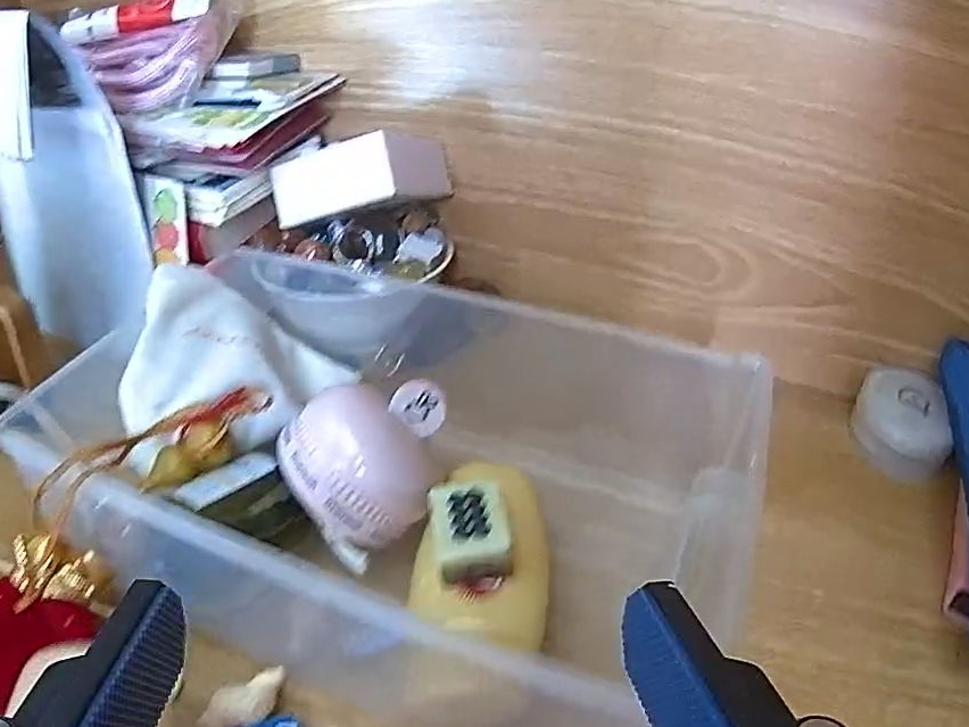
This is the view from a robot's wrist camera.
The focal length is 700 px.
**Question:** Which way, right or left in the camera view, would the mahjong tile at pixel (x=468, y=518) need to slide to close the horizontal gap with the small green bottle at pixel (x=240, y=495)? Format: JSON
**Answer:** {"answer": "left"}

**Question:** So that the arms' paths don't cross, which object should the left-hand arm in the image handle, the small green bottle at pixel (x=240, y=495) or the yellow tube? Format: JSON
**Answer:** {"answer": "the small green bottle"}

